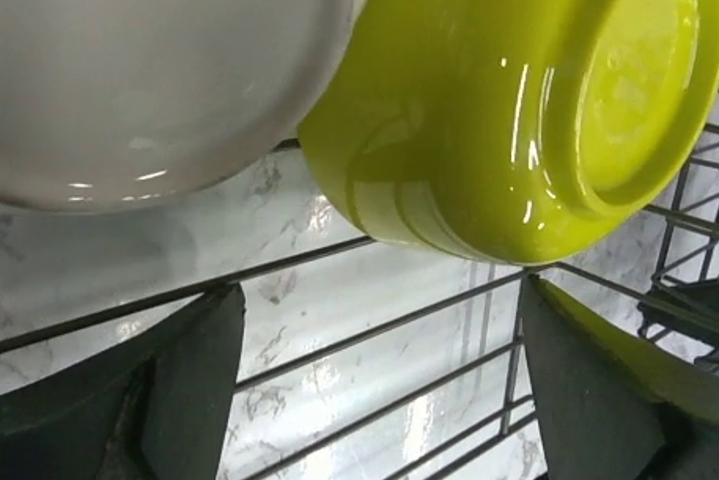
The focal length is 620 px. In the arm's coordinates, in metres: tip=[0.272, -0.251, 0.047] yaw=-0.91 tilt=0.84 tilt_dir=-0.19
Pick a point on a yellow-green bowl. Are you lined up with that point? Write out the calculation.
Yellow-green bowl: at (524, 87)
Going straight down, the gripper lands at: (294, 247)
Gap right in the picture ≈ -0.003 m
Gap up in the picture ≈ 0.054 m
Picture right, in the arm's axes = (cos(yaw), sin(yaw)) = (cos(-0.91), sin(-0.91)) = (0.614, -0.790)
Picture up, in the arm's axes = (-sin(yaw), cos(yaw)) = (0.790, 0.614)
Move = gap right × picture right + gap up × picture up = -0.003 × (0.614, -0.790) + 0.054 × (0.790, 0.614) = (0.041, 0.036) m
Target = tip + move = (0.272, -0.251) + (0.041, 0.036) = (0.313, -0.215) m
Distance to move = √(0.041² + 0.036²) = 0.055 m
Lined up (within 0.02 m)? 0.055 ≥ 0.02, so no
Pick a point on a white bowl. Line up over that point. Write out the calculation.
White bowl: at (115, 16)
Going straight down, the gripper lands at: (294, 247)
Gap right in the picture ≈ -0.061 m
Gap up in the picture ≈ 0.068 m
Picture right, in the arm's axes = (cos(yaw), sin(yaw)) = (cos(-0.91), sin(-0.91)) = (0.614, -0.790)
Picture up, in the arm's axes = (-sin(yaw), cos(yaw)) = (0.790, 0.614)
Move = gap right × picture right + gap up × picture up = -0.061 × (0.614, -0.790) + 0.068 × (0.790, 0.614) = (0.016, 0.090) m
Target = tip + move = (0.272, -0.251) + (0.016, 0.090) = (0.288, -0.161) m
Distance to move = √(0.016² + 0.090²) = 0.091 m
Lined up before the move (within 0.02 m)? 0.091 ≥ 0.02, so no
